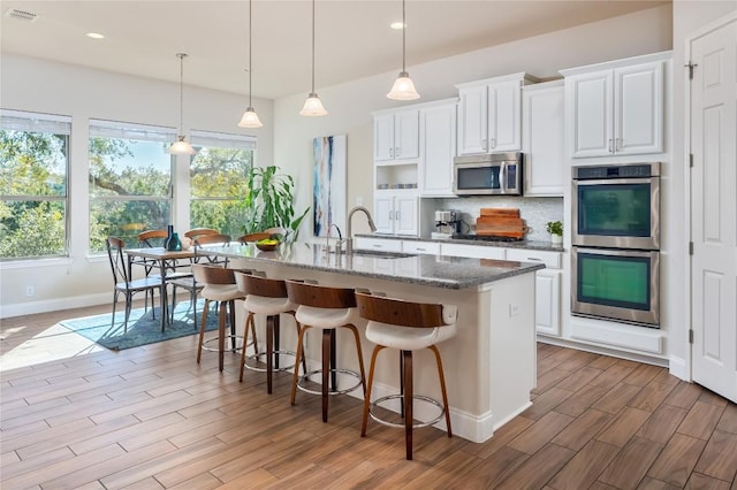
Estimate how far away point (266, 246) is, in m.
4.186
